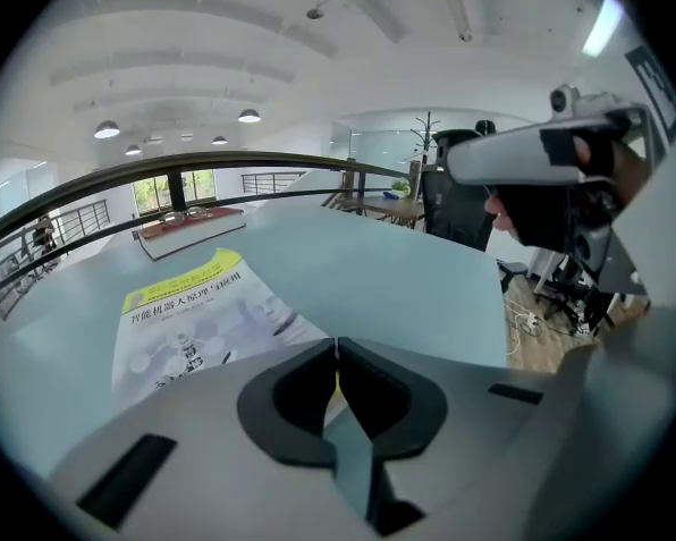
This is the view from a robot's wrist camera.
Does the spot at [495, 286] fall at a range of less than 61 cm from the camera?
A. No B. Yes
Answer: B. Yes
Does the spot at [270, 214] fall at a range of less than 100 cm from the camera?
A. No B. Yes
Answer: B. Yes
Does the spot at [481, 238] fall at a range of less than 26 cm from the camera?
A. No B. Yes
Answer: A. No
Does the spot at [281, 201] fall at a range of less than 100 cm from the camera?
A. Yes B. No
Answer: B. No
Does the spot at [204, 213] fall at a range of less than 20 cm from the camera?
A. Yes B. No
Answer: B. No
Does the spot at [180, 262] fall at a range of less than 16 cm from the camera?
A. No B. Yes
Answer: A. No
